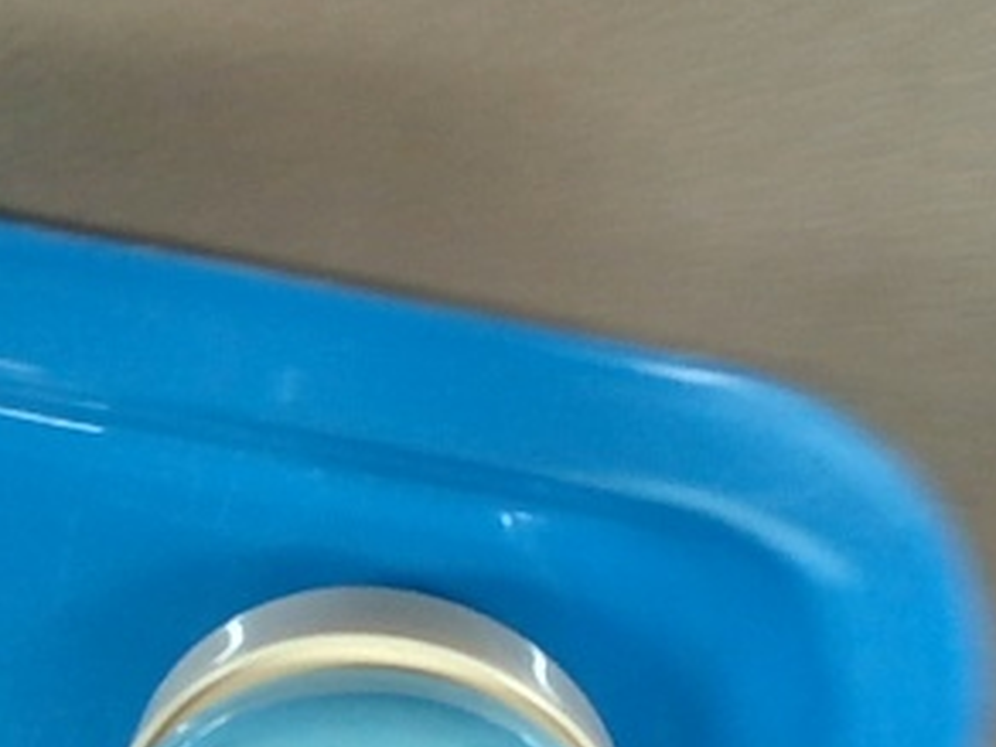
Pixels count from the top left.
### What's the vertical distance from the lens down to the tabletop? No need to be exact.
15 centimeters.

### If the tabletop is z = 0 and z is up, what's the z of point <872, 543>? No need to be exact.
3 centimeters.

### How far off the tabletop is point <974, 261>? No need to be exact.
0 centimeters.

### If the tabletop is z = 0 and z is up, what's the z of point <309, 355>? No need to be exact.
3 centimeters.

